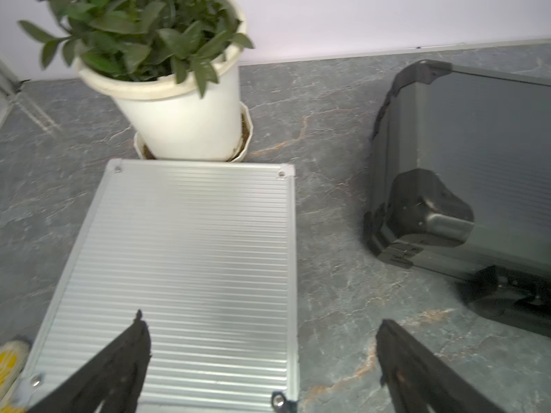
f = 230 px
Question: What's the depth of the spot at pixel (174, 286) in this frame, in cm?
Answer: 19.3 cm

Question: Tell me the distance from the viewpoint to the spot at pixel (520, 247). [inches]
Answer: 7.2 in

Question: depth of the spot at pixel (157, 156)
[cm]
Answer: 28.2 cm

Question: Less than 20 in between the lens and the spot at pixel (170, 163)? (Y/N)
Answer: Y

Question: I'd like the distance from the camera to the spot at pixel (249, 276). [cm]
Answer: 19.9 cm

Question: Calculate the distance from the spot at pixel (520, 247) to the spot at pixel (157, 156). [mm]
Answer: 351 mm

